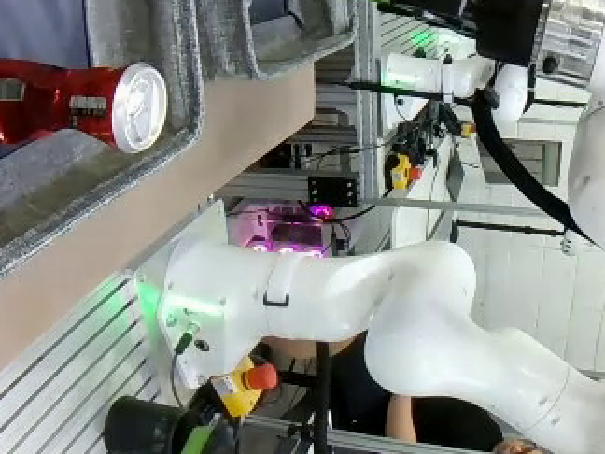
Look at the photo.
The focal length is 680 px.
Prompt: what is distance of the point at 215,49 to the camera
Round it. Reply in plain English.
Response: The distance from the camera to the point at 215,49 is 60 centimeters.

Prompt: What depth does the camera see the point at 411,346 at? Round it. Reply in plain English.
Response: The depth of the point at 411,346 is 75 centimeters.

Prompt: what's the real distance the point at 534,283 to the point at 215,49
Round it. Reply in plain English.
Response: The point at 215,49 lies at a distance from the point at 534,283 of about 336 centimeters.

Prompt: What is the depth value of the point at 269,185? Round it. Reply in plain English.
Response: Looking through the camera, the point at 269,185 is about 208 centimeters away.

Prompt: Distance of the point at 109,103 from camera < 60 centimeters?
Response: Yes

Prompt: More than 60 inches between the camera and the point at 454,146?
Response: Yes

